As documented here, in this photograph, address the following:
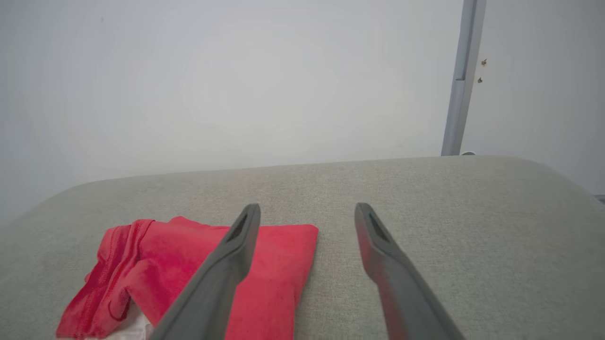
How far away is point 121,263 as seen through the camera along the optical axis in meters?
0.228

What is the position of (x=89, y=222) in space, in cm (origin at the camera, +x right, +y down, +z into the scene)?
(-36.6, 9.0, 38.1)

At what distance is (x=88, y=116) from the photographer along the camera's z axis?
2.125 ft

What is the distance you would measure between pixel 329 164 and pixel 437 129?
31.3cm

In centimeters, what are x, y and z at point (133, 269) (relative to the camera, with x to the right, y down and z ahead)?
(-15.4, 9.1, 20.6)

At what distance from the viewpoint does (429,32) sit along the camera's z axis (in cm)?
45.5

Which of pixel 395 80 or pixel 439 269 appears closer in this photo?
pixel 439 269

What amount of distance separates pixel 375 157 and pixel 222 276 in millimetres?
574

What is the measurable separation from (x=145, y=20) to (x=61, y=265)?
1.667 feet

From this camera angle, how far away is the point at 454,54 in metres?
0.470

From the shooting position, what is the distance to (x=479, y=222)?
0.826ft

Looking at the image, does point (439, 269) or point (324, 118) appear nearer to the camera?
point (439, 269)

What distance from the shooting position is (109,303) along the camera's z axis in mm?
179

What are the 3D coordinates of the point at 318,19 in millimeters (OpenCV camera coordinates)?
(31, -307, 467)

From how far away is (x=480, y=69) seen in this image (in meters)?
0.476

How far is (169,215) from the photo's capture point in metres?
0.348

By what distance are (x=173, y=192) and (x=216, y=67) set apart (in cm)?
30.9

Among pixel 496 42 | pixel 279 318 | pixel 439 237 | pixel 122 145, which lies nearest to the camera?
pixel 279 318

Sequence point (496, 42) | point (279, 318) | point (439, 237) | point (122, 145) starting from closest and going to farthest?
point (279, 318) < point (439, 237) < point (496, 42) < point (122, 145)

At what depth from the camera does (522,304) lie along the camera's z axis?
0.573 ft

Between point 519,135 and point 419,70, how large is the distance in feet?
0.952

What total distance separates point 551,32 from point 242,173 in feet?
2.192

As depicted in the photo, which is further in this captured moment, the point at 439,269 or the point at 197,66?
the point at 197,66
